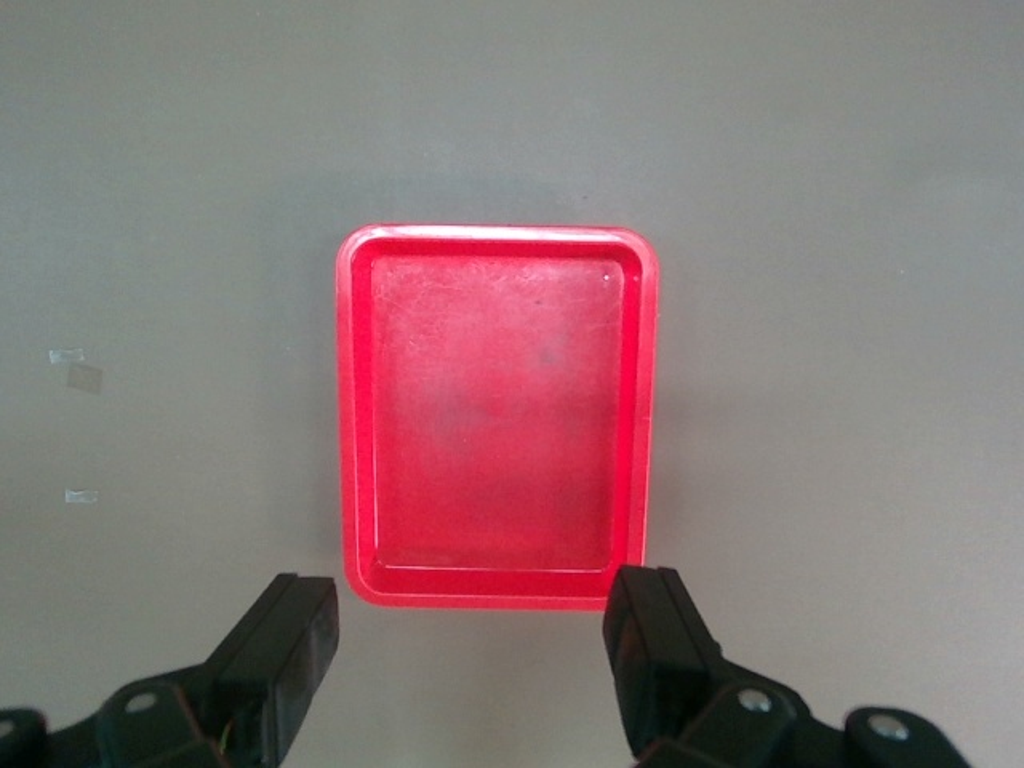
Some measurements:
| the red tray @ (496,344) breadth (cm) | 26.4 |
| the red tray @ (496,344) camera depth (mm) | 543 |
